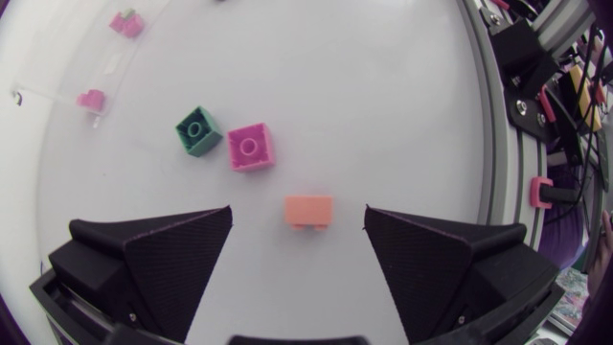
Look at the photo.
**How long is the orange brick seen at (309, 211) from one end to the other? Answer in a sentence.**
The longest side of the orange brick seen at (309, 211) is approximately 1.3 in.

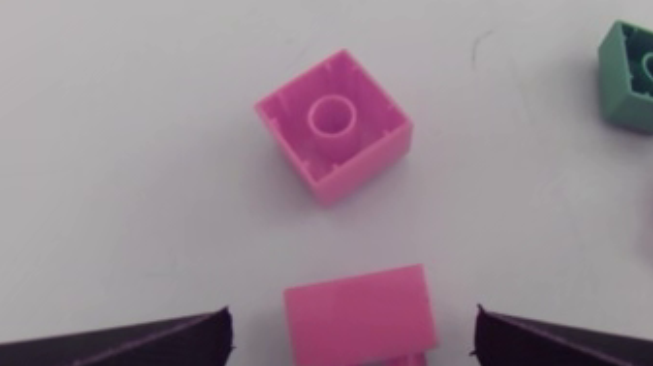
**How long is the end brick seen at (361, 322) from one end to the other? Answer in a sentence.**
The longest side of the end brick seen at (361, 322) is approximately 1.2 in.

